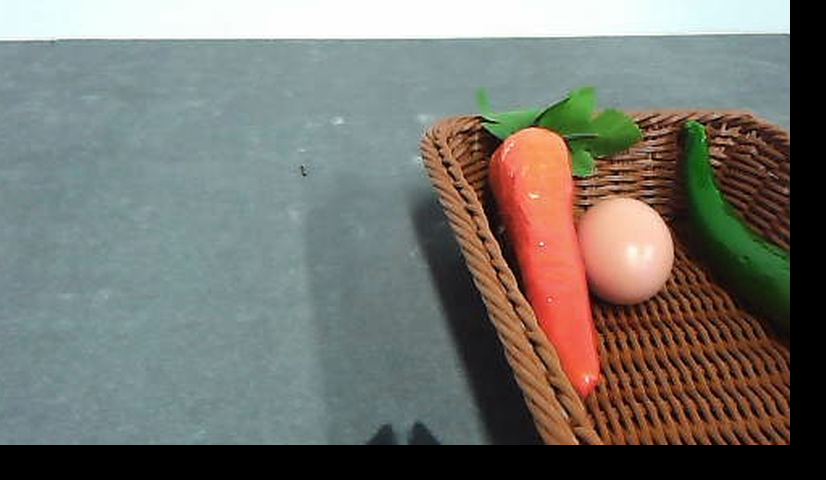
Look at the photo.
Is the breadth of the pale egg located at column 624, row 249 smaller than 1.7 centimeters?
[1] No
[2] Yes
1
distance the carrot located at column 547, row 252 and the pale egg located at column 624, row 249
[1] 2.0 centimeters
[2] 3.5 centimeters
2
